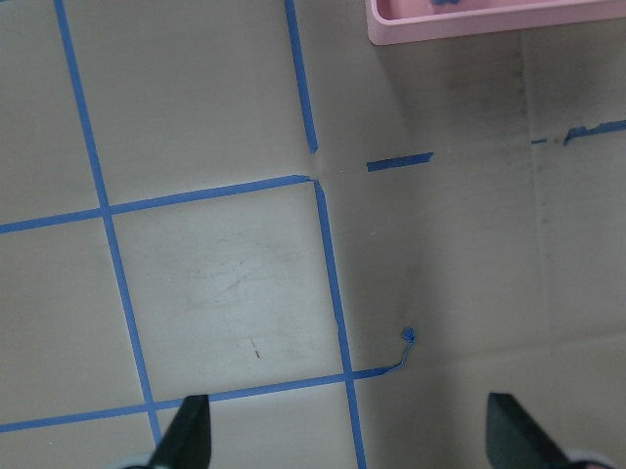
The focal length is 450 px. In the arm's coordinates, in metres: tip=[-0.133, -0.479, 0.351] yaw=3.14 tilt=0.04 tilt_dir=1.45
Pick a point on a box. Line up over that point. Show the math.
Box: pixel (490, 29)
Spot straight below the gripper: (328, 240)
Error right in the image ≈ 0.163 m
Error up in the image ≈ 0.216 m
Image right, in the arm's axes = (cos(yaw), sin(yaw)) = (cos(3.14), sin(3.14)) = (-1.000, 0.002)
Image up, in the arm's axes = (-sin(yaw), cos(yaw)) = (-0.002, -1.000)
Move = error right × image right + error up × image up = 0.163 × (-1.000, 0.002) + 0.216 × (-0.002, -1.000) = (-0.163, -0.216) m
Target = tip + move = (-0.133, -0.479) + (-0.163, -0.216) = (-0.296, -0.695) m
Length of the move = √((-0.163)² + (-0.216)²) = 0.271 m
Already lined up (within 0.02 m)? 0.271 ≥ 0.02, so no
